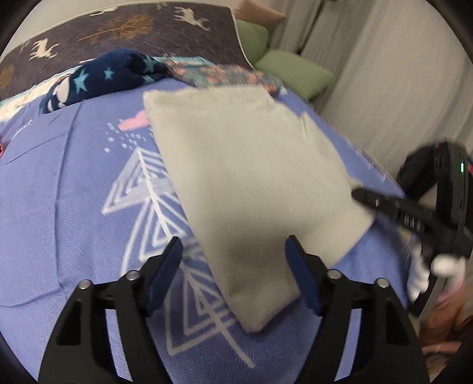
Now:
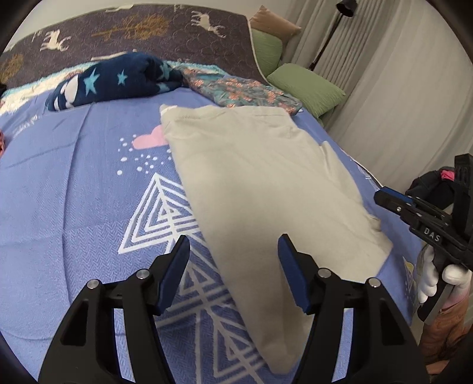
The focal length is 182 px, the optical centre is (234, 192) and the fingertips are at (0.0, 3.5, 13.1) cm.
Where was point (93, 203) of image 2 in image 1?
[83, 176]
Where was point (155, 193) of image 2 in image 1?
[136, 162]
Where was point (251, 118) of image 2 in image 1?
[229, 96]
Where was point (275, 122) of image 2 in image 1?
[253, 97]
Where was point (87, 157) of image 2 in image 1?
[79, 141]
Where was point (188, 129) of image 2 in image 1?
[168, 110]
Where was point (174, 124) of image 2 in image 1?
[155, 107]
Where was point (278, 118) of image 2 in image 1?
[255, 94]
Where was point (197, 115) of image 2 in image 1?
[177, 98]
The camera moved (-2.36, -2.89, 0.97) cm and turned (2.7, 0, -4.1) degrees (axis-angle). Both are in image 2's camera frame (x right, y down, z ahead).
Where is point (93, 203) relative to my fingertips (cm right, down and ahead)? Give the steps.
Match in image 1: (83, 176)
Lens distortion: too large to triangulate
Depth by eye ≈ 11.9 cm
Right of the camera ≈ -11.8 cm
Down from the camera ≈ 1.0 cm
From the fingertips = (right, down, depth) - fingertips = (-11.8, 1.0, 11.9) - (0.0, 3.5, 13.1) = (-11.8, -2.5, -1.2) cm
Would closing now pinch that exact spot? no
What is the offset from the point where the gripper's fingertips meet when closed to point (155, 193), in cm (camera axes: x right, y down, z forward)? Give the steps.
Match in image 1: (136, 162)
Lens distortion: too large to triangulate
Depth by eye ≈ 14.7 cm
Right of the camera ≈ -6.8 cm
Down from the camera ≈ 0.1 cm
From the fingertips = (right, down, depth) - fingertips = (-6.8, 0.1, 14.7) - (0.0, 3.5, 13.1) = (-6.8, -3.4, 1.6) cm
Would closing now pinch that exact spot? no
